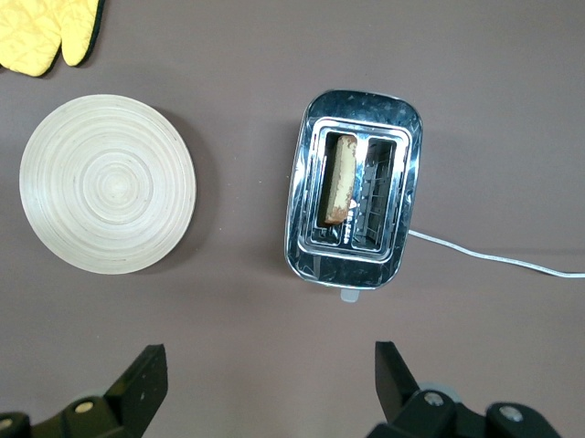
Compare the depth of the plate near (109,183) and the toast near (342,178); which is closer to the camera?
the toast

